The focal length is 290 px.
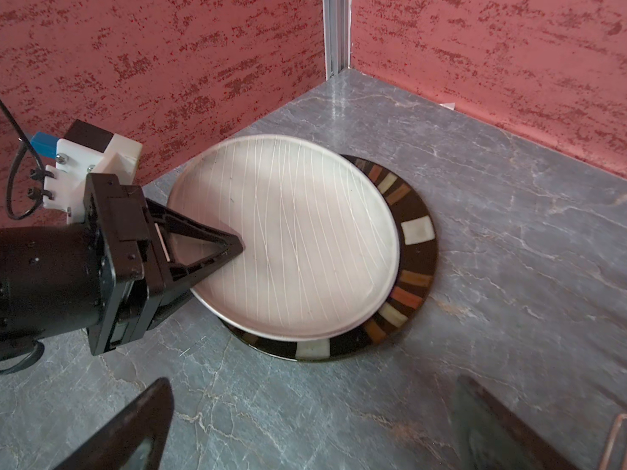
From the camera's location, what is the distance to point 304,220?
0.898ft

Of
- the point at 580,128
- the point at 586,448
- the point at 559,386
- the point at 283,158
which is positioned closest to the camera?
the point at 586,448

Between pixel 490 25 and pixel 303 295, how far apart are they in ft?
1.260

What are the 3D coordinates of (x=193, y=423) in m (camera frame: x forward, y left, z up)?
(0.214, 0.091, -0.133)

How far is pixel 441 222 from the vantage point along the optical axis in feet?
0.997

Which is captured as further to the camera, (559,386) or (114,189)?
(559,386)

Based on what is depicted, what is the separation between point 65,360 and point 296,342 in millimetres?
212

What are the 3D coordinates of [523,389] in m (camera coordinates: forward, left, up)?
(0.211, -0.152, -0.105)

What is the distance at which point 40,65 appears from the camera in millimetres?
295

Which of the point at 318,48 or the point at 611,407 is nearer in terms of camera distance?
the point at 611,407

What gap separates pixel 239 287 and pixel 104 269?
0.096 m

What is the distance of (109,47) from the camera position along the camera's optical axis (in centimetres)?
32.6

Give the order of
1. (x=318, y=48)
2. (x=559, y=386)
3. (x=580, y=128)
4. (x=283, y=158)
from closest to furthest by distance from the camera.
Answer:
(x=559, y=386) < (x=283, y=158) < (x=580, y=128) < (x=318, y=48)

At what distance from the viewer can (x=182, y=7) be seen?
352 mm

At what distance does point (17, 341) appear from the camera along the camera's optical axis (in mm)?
133

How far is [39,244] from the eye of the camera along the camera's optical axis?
0.143 m

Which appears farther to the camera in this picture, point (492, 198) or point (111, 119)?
point (111, 119)

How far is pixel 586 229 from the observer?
0.284m

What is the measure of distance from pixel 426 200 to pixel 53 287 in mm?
321

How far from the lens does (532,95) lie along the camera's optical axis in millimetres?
362

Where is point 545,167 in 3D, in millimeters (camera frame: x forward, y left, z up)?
(336, -268, 74)

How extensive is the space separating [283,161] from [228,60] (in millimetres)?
247

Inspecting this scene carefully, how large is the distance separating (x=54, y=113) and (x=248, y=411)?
0.374 metres
